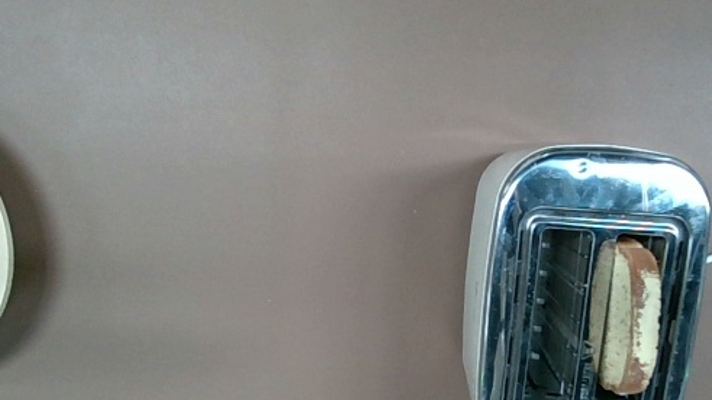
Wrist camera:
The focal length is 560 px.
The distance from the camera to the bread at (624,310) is 367 mm.
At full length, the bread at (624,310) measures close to 105 mm.
